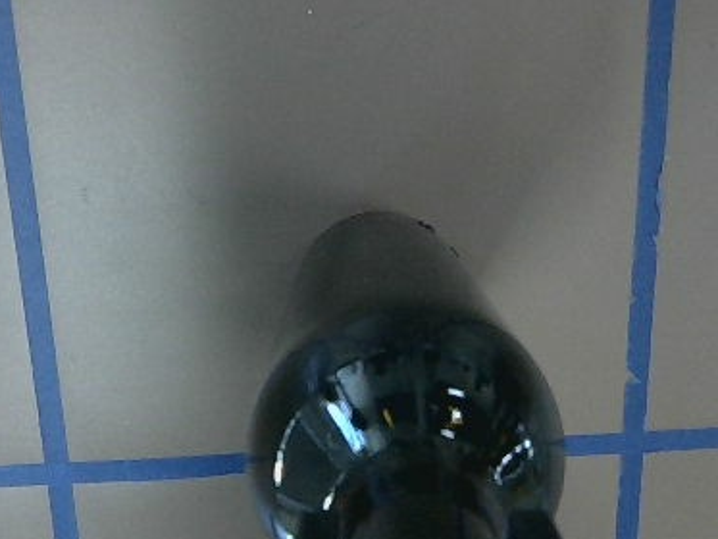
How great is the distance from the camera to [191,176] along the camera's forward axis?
1.105 ft

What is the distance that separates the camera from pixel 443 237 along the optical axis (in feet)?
1.142

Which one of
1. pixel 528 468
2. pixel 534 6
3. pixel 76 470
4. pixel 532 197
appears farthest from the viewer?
pixel 76 470

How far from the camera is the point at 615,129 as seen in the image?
339 millimetres

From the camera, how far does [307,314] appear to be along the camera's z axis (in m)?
0.232

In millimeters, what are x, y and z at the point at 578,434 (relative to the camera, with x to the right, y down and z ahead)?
(92, 69, 378)

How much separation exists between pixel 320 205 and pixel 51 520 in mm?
178

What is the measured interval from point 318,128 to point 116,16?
8.3 centimetres

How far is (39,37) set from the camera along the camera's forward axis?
0.319m

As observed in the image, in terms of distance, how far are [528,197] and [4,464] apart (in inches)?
9.42

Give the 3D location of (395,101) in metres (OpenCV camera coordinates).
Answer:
(0.014, -0.063, 0.332)

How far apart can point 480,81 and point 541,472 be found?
17.7cm

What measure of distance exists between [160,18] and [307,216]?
91 mm

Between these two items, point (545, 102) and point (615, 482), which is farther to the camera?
point (615, 482)

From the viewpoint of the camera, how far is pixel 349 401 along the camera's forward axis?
0.613 feet

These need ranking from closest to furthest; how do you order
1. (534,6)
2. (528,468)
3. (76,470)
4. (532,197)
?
(528,468) → (534,6) → (532,197) → (76,470)

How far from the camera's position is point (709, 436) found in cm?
38.1

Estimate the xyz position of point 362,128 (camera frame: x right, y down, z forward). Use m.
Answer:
(0.001, -0.053, 0.334)

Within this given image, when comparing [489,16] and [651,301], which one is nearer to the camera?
[489,16]

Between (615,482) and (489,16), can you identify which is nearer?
(489,16)

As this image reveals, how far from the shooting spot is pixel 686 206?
35.0cm

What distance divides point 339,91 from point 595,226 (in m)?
0.114

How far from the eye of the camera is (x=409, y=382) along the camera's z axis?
186 millimetres
